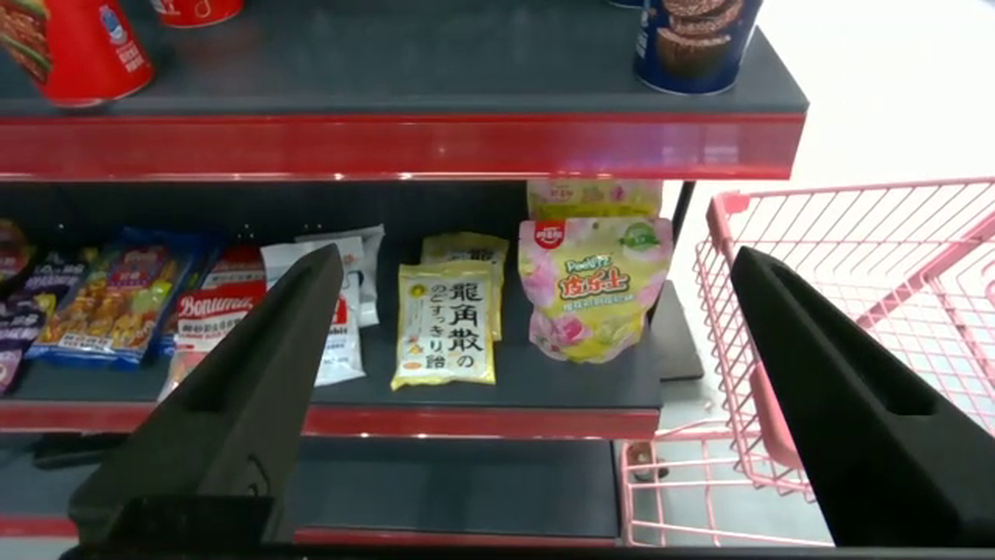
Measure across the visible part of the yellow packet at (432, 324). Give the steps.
Physical span ≈ 12.3 cm
Edge pixels: (398, 326), (488, 323)
Span in pixels = √((488 − 398)² + (326 − 323)²) = 90 px
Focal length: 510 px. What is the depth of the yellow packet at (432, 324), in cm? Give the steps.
Depth = focal length × physical span ÷ span in pixels = 510 × 12.3 ÷ 90 = 69.7 cm
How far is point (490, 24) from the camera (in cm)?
38.0
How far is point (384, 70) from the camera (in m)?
0.33
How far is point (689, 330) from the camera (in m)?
1.34
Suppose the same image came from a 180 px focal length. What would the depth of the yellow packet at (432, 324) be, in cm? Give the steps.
Depth = focal length × physical span ÷ span in pixels = 180 × 12.3 ÷ 90 = 24.6 cm
